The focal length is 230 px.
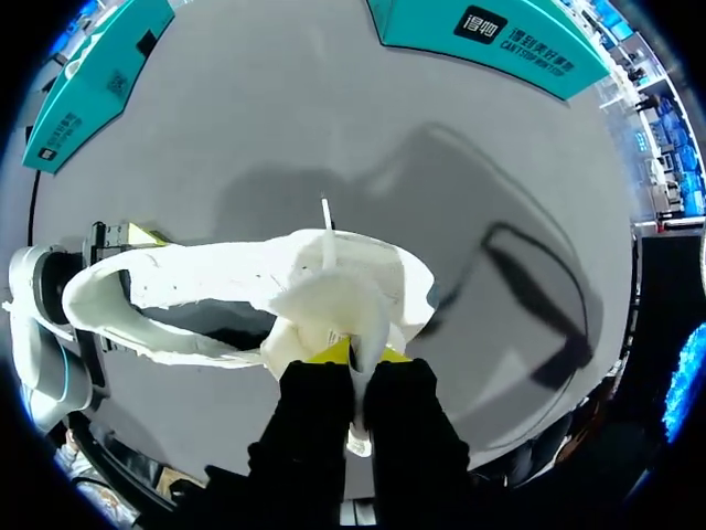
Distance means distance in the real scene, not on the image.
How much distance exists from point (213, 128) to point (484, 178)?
0.956ft

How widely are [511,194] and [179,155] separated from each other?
369mm

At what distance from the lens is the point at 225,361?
0.565 feet

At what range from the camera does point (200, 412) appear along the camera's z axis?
18.2cm

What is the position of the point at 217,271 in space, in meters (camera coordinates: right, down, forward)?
(-0.119, 0.014, 0.173)

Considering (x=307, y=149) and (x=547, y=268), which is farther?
(x=547, y=268)

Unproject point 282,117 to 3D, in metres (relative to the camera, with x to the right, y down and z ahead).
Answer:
(-0.074, -0.134, 0.193)

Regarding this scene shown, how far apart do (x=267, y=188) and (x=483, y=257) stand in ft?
0.712

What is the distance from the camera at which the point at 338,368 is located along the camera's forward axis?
0.280 feet

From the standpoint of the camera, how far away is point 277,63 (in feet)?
0.625

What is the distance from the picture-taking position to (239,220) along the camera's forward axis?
190 millimetres

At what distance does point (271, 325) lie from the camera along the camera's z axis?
19.1 centimetres

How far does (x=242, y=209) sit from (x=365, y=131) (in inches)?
5.31

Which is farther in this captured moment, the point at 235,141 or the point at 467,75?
the point at 467,75

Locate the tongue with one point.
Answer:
(325,293)

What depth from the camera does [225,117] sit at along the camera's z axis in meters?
0.187

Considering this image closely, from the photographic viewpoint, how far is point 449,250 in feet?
0.681
